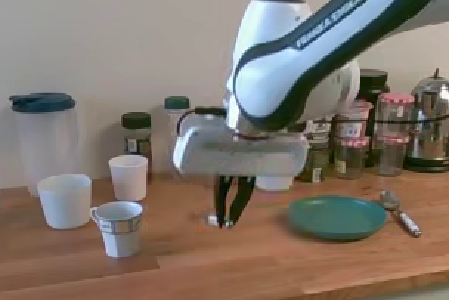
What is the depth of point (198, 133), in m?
0.815
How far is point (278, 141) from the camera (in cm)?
85.1
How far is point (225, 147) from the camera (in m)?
0.842
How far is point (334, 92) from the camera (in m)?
0.705
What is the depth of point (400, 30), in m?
0.587
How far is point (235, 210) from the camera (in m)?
0.918
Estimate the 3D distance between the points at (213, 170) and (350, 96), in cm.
22.4
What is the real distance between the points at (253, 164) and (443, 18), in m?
0.352
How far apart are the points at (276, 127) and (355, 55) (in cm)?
12.0
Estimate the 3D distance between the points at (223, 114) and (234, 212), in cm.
16.5
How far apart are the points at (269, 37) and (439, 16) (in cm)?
22.6
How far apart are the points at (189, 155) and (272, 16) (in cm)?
21.6
